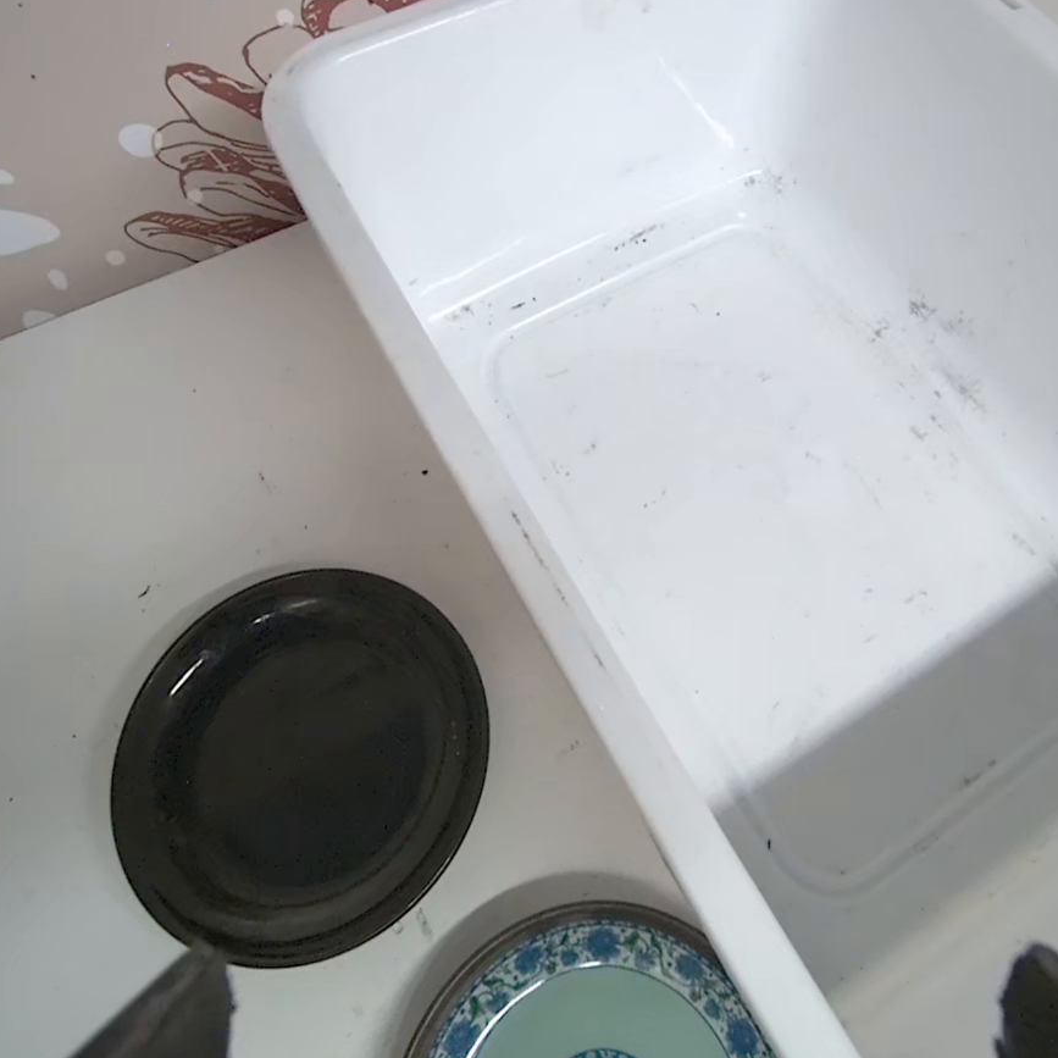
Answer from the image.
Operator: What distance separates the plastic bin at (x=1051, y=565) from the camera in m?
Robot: 0.402
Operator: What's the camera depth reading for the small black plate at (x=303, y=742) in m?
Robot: 0.350
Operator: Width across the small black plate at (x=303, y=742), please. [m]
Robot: 0.146
